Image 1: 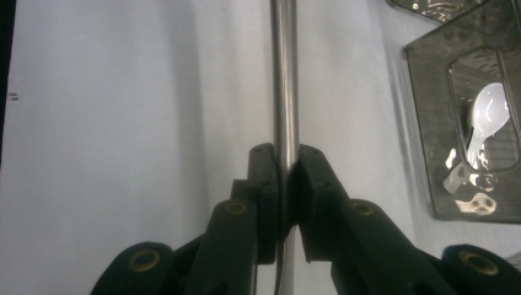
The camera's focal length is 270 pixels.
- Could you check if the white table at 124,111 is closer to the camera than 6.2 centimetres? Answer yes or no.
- No
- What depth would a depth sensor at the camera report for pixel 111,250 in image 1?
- The z-distance from the camera to pixel 111,250 in image 1 is 10.5 centimetres.
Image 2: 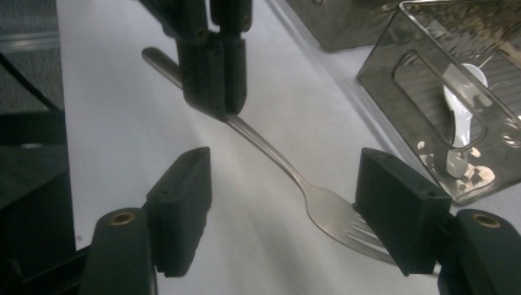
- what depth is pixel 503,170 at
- The estimated depth of pixel 503,170 from the camera is 17.0 centimetres.
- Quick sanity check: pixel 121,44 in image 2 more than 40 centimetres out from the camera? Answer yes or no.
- No
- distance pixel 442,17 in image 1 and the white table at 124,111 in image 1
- The 3D distance between pixel 442,17 in image 1 and the white table at 124,111 in image 1 comes to 29.6 centimetres.
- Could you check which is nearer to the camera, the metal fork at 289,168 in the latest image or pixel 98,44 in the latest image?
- Between the metal fork at 289,168 in the latest image and pixel 98,44 in the latest image, the one that comes first in depth is the metal fork at 289,168 in the latest image.
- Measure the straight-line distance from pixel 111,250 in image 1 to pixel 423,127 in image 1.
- The distance from pixel 111,250 in image 1 to pixel 423,127 in image 1 is 22.6 centimetres.
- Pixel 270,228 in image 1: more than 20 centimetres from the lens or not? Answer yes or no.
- No
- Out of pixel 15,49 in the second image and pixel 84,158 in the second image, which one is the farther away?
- Between pixel 15,49 in the second image and pixel 84,158 in the second image, the one lying at greater depth is pixel 15,49 in the second image.
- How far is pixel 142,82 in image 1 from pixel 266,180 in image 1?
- Pixel 266,180 in image 1 lies at a distance from pixel 142,82 in image 1 of about 8.3 centimetres.
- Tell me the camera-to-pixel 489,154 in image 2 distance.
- Pixel 489,154 in image 2 is at a depth of 17.4 centimetres.
